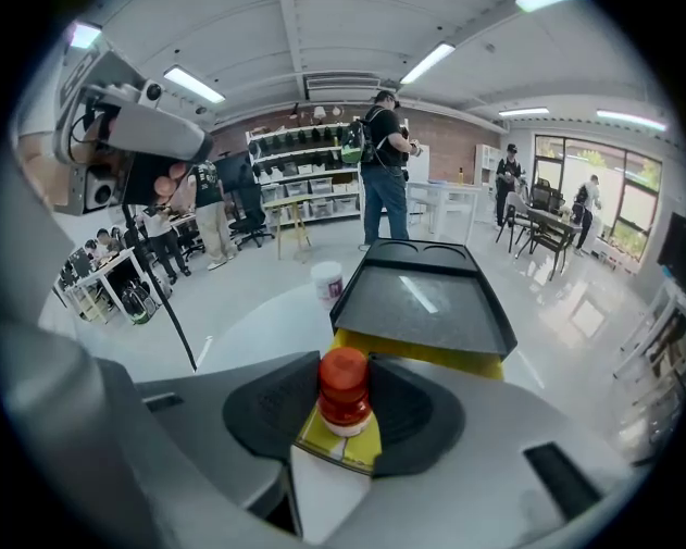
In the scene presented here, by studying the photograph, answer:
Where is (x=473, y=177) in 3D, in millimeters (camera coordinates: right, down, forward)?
(3783, -2784, 3561)

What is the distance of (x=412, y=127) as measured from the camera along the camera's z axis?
111.40 inches

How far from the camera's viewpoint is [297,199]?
162.0cm

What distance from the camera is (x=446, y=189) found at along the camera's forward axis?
1368 millimetres

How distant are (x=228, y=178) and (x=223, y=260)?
1.862 meters

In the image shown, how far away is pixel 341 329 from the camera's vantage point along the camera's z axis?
0.607 feet

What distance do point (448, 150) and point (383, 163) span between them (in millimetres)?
3597

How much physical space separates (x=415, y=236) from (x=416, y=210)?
1.558m

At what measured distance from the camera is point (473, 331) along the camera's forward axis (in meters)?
0.155

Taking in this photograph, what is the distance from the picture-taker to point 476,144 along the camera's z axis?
119.47 inches

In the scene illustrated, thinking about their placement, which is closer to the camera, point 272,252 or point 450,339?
point 450,339

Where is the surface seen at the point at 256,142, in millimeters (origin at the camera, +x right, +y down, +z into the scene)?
(-1612, -2420, 2313)

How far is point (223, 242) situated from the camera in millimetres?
2254

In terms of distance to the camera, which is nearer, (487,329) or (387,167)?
(487,329)

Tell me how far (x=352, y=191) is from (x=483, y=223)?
286.7 centimetres

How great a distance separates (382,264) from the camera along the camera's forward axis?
28.9 cm

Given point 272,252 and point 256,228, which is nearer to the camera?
point 272,252

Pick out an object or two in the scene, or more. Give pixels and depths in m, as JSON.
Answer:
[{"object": "small bottle", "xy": [344, 389], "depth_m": 0.086}, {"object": "person", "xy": [384, 176], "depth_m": 1.436}]
